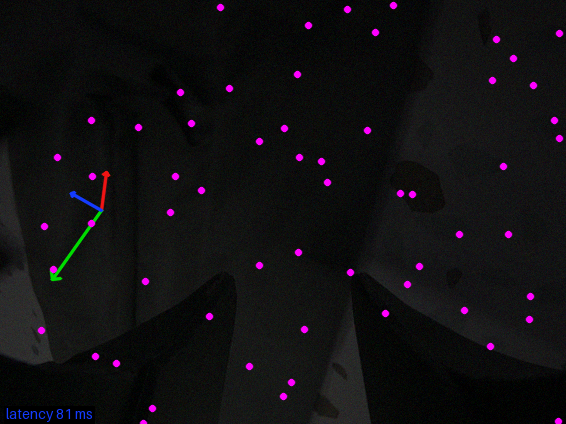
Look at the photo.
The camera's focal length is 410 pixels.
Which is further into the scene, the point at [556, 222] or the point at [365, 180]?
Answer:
Of the point at [556, 222] and the point at [365, 180], the camera is farther from the point at [365, 180].
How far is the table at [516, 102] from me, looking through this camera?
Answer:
In this image, the depth of the table at [516, 102] is roughly 11.8 cm.
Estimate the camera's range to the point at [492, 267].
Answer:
The depth at the point at [492, 267] is 13.7 cm.
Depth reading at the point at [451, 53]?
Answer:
The range from the camera to the point at [451, 53] is 12.3 cm.
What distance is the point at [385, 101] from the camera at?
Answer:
The point at [385, 101] lies at roughly 13.6 cm from the camera.
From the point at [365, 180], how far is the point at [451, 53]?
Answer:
The estimated distance from the point at [451, 53] to the point at [365, 180] is 5.0 cm.
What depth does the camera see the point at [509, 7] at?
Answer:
The distance between the lens and the point at [509, 7] is 11.2 cm.
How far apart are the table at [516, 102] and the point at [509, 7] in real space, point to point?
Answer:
Going straight from the table at [516, 102] to the point at [509, 7] covers 2.6 cm.
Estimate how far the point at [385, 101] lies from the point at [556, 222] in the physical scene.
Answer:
Straight-line distance, the point at [556, 222] to the point at [385, 101]: 6.5 cm.
